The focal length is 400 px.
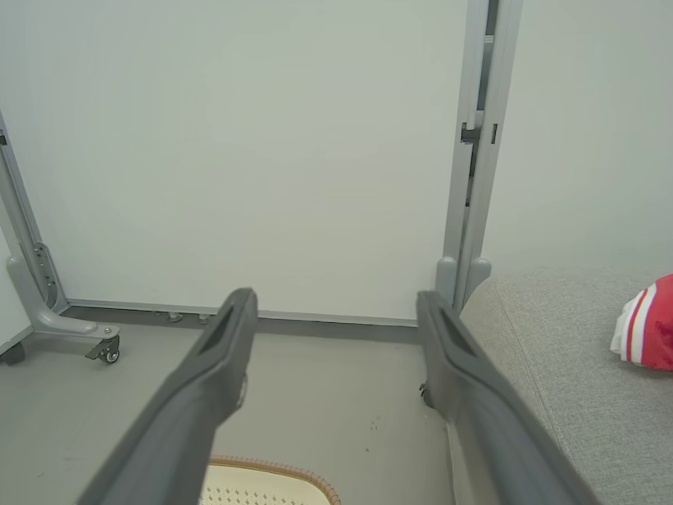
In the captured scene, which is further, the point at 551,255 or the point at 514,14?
the point at 551,255

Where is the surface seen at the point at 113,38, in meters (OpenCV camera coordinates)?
(-0.424, -0.406, 0.750)

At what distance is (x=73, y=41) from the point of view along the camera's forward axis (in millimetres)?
760

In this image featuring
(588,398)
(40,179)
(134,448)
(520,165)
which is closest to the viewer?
(134,448)

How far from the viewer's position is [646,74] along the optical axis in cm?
67.3

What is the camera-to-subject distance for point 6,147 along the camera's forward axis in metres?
0.855

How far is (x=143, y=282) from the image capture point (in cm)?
96.0

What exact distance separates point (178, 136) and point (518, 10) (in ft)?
2.137

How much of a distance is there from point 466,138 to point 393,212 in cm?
19.0

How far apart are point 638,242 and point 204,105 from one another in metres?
0.873

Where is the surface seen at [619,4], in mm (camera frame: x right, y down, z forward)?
(442, -389, 642)

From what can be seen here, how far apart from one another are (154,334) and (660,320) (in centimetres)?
100.6

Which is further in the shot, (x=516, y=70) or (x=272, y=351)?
(x=272, y=351)

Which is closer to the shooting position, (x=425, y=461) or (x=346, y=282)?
(x=425, y=461)

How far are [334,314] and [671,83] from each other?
29.28 inches

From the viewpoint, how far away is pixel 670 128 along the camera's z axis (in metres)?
0.697

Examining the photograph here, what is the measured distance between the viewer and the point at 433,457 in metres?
0.662

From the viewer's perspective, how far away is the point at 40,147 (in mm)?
854

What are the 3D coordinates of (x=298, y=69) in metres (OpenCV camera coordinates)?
(-0.070, -0.332, 0.738)

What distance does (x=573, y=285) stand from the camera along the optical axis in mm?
480

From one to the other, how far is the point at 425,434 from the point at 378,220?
41.5 centimetres

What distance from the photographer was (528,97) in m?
0.710

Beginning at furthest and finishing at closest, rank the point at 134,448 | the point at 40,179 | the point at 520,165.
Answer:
the point at 40,179
the point at 520,165
the point at 134,448
